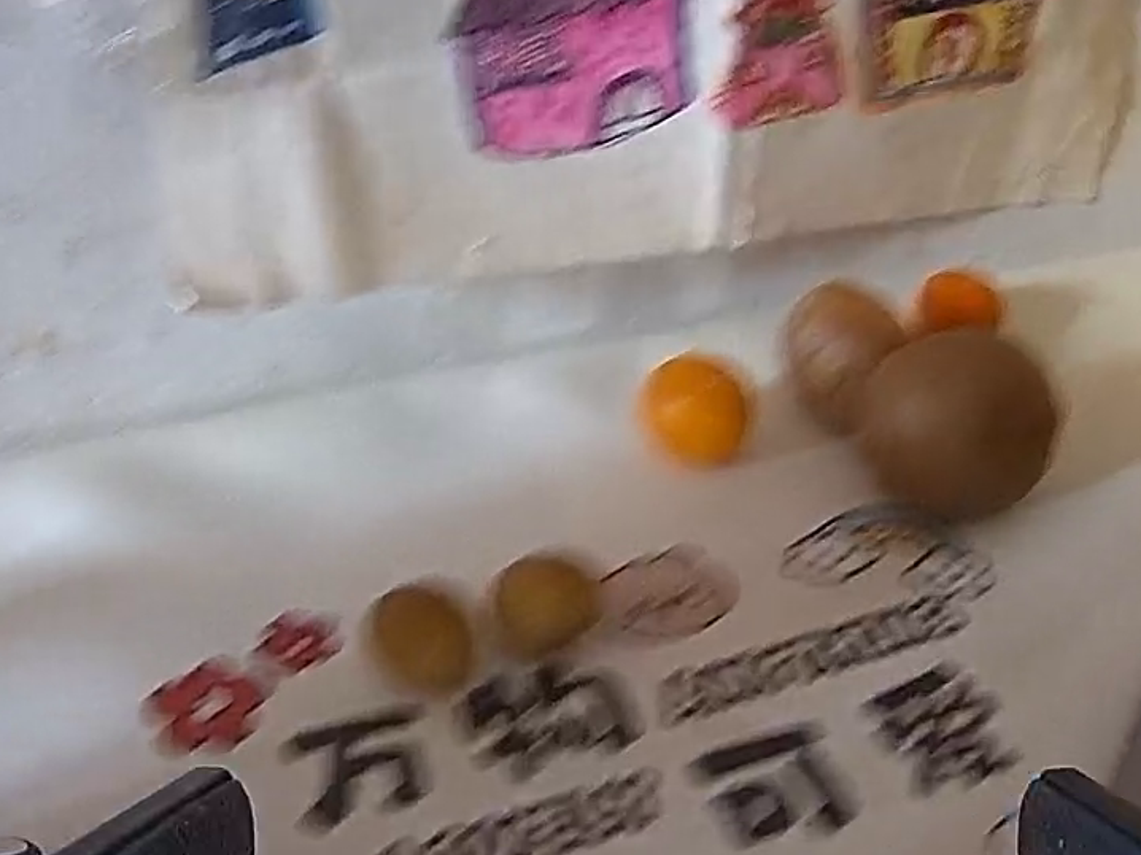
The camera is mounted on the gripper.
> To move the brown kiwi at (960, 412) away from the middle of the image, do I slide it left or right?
right
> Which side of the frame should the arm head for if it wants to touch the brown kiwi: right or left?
right
